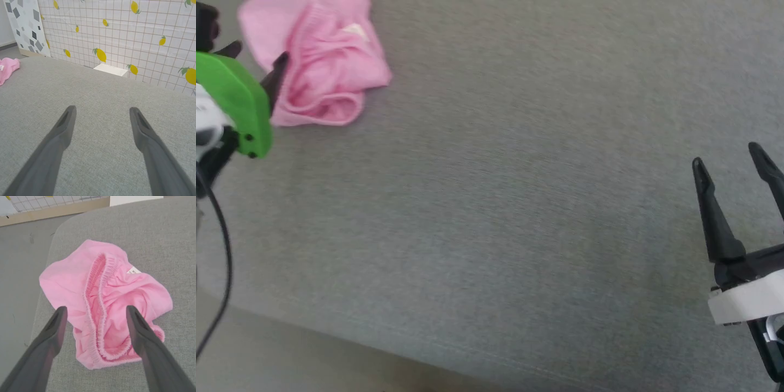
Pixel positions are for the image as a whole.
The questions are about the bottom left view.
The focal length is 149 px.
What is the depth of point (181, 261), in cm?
22.1
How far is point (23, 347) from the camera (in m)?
0.653
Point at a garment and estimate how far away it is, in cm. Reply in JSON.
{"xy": [67, 284], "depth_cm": 20.4}
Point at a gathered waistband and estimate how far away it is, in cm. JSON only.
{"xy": [92, 287], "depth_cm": 17.7}
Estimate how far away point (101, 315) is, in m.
0.164
